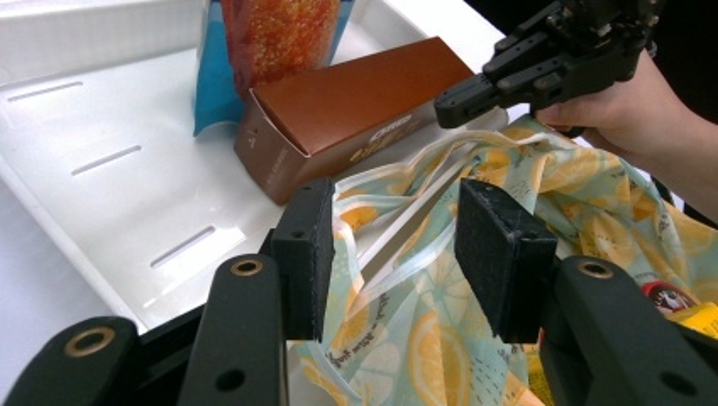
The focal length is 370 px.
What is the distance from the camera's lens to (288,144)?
7.38 inches

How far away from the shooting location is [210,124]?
0.229m

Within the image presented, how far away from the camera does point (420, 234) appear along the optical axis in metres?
0.193

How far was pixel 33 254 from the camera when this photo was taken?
0.531 feet

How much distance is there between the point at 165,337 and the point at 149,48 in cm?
23.9

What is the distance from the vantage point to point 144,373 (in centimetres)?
6.3

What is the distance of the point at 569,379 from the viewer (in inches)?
2.56

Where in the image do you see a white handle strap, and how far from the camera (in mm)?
(425,257), 181 mm

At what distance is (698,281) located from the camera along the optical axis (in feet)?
0.852

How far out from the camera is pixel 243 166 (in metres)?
0.226

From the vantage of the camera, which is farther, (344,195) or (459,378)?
(344,195)

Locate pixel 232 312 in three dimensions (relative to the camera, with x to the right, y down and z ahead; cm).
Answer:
(-2.1, 1.8, 6.1)

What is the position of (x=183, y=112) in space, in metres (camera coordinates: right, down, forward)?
(-0.111, -0.057, 0.231)

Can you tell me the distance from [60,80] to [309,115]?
5.77 inches

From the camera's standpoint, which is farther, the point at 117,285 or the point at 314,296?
the point at 117,285

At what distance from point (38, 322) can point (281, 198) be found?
4.79 inches

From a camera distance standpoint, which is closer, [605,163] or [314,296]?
[314,296]

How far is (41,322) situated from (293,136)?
13.3cm
